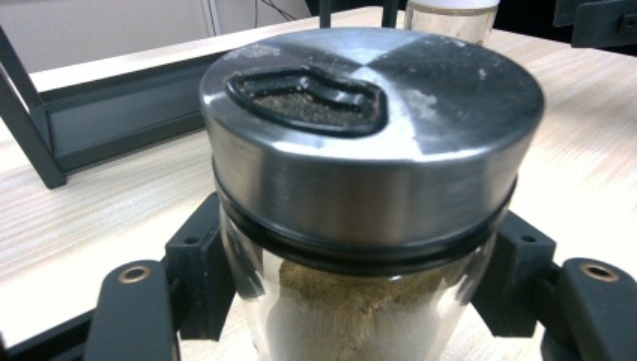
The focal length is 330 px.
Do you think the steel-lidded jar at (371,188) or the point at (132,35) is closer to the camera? The steel-lidded jar at (371,188).
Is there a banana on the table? No, there is no banana on the table.
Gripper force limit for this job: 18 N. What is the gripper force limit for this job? 18 N
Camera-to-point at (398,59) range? 72 mm.
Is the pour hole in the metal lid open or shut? Open
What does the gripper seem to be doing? It seems to be grasping a jar of powder, or getting ready to.
